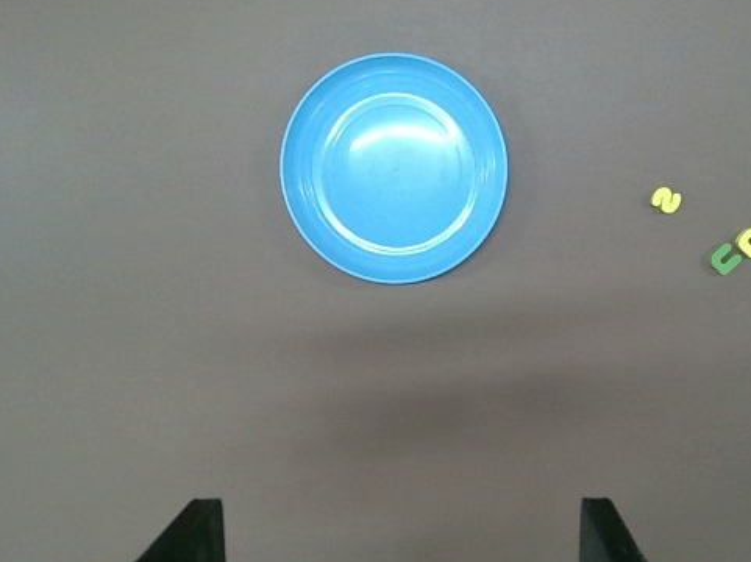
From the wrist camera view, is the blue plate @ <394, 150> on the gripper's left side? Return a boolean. True
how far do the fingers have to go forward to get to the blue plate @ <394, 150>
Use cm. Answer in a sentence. Projected onto the approach axis, the distance from the fingertips to the blue plate @ <394, 150> comes to 39.2 cm.
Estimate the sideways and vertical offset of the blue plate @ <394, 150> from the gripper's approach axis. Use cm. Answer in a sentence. To center the blue plate @ <394, 150> on the tool axis, the gripper moves 3.3 cm to the left and 14.7 cm up.
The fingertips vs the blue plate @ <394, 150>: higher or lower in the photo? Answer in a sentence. The fingertips are lower in the photo.
